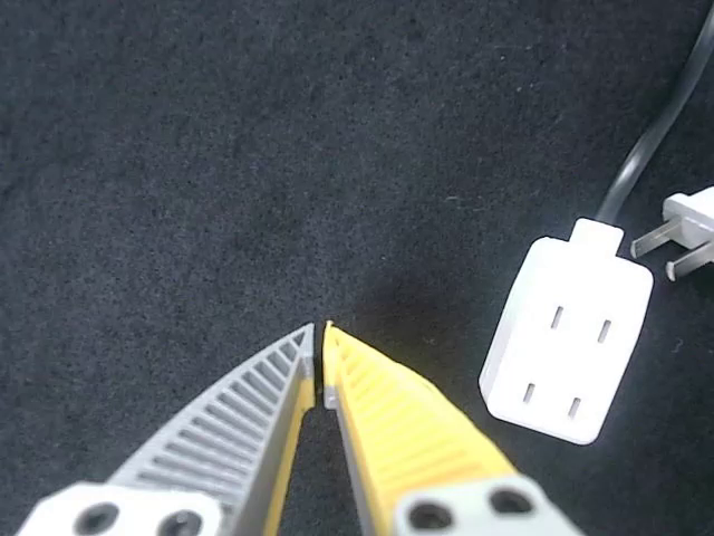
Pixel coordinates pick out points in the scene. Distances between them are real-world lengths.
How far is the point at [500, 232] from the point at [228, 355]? They're about 0.087 m apart.
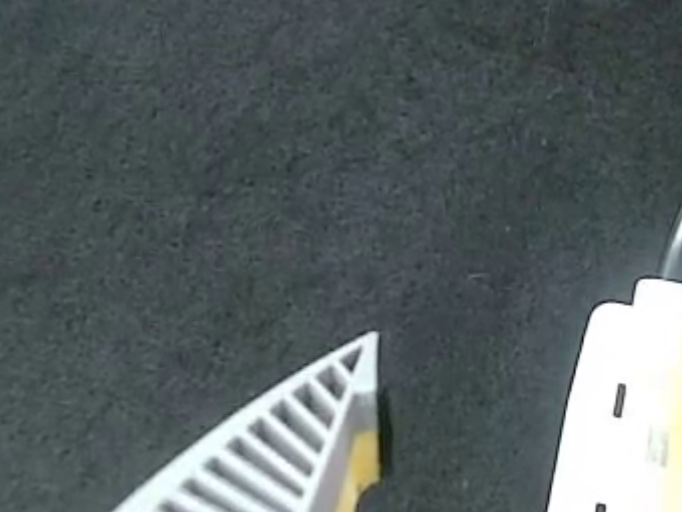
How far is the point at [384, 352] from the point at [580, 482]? They're about 0.049 m apart.
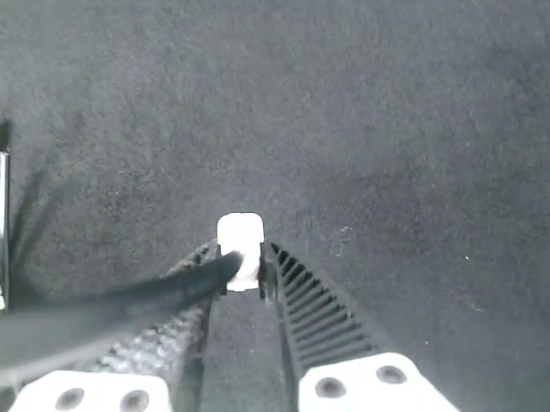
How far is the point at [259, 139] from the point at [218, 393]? They're about 0.120 m apart.
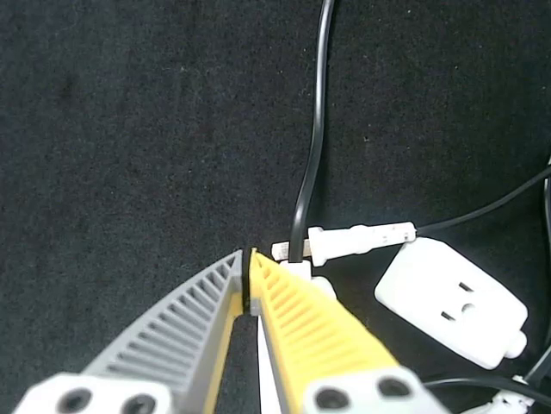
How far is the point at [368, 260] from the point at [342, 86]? They're about 0.072 m apart.
